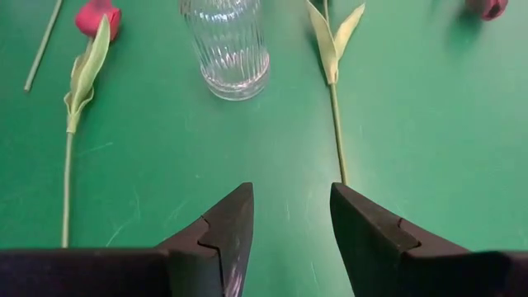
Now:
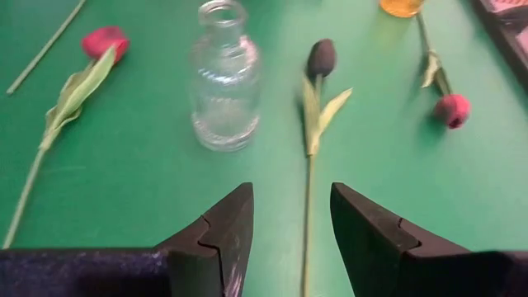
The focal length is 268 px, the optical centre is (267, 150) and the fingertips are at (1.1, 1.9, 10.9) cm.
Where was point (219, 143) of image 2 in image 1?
[235, 91]
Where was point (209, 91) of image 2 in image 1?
[209, 33]
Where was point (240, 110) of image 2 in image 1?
[247, 48]
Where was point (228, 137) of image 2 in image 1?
[242, 83]
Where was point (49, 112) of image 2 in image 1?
[65, 98]
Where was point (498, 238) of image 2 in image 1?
out of view
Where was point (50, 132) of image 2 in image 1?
[72, 116]
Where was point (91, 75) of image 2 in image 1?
[93, 52]
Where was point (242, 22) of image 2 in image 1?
out of view
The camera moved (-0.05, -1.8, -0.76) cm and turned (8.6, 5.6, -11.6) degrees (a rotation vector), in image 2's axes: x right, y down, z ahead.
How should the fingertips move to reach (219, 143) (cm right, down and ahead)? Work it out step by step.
Match in image 1: (235, 91)
Lens distortion: small
Without the rotation = (235, 91) rotated by (-8.6, -5.6, 11.6) degrees = (218, 124)
Disparity in y = 124 - 143 = -19 px
Pixels from centre = 124 - 150 = -26 px
Depth = (focal length × move down - pixels from centre × move ahead) / disparity = (268 × (-1.8) - (-26) × (-0.76)) / (-19) = (-482.4 - 19.76) / (-19) = -502.16 / (-19) = 26.4 cm
Right of the camera = (x - centre x) × depth / focal length = (219 - 267) × 26.4 / 268 = -4.7 cm
Down from the camera = (y - centre y) × depth / focal length = (143 - 150) × 26.4 / 268 = -0.7 cm
Offset = (right, down, depth) - fingertips = (-4.7, -0.7, 26.4) - (1.1, 1.9, 10.9) = (-5.8, -2.6, 15.5) cm
Between the fingers? no
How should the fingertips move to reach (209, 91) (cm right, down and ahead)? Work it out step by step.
Match in image 1: (209, 33)
Lens distortion: small
Without the rotation = (209, 33) rotated by (-8.6, -5.6, 11.6) degrees = (205, 65)
Disparity in y = 65 - 91 = -26 px
Pixels from centre = 65 - 150 = -85 px
Depth = (focal length × move down - pixels from centre × move ahead) / disparity = (268 × (-1.8) - (-85) × (-0.76)) / (-26) = (-482.4 - 64.6) / (-26) = -547 / (-26) = 21.0 cm
Right of the camera = (x - centre x) × depth / focal length = (209 - 267) × 21.0 / 268 = -4.5 cm
Down from the camera = (y - centre y) × depth / focal length = (91 - 150) × 21.0 / 268 = -4.6 cm
Offset = (right, down, depth) - fingertips = (-4.5, -4.6, 21.0) - (1.1, 1.9, 10.9) = (-5.6, -6.5, 10.1) cm
Between the fingers? no
